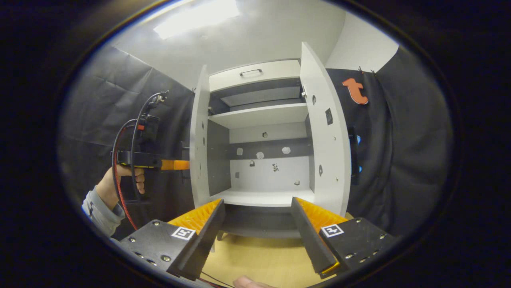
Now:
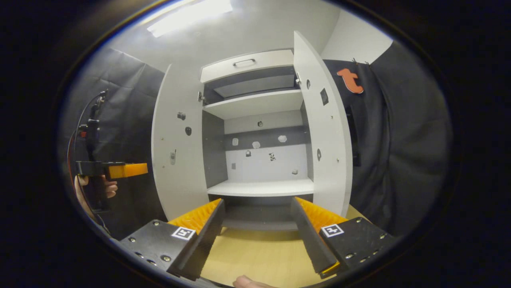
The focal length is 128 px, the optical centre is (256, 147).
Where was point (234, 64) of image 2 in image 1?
[240, 74]
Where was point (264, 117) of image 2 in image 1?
[269, 127]
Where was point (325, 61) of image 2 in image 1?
[330, 72]
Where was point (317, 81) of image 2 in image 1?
[323, 98]
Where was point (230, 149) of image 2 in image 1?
[234, 158]
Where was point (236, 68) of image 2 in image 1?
[243, 78]
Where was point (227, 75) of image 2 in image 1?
[234, 85]
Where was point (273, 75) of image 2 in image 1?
[279, 86]
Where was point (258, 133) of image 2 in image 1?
[262, 144]
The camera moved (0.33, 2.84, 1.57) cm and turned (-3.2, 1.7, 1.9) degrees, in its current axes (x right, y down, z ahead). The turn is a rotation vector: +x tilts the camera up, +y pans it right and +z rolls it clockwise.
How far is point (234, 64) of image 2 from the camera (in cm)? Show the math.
Same point in image 1: (240, 74)
Lens distortion: too large to triangulate
Depth ~ 53.7 cm
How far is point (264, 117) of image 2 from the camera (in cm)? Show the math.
Same point in image 1: (269, 127)
Lens distortion: small
Corrected for the turn = (269, 127) rotated by (3.2, -1.7, -1.9) degrees = (264, 119)
Parallax in y = 119 - 117 = 2 px, too small to triangulate
Depth ~ 83.2 cm
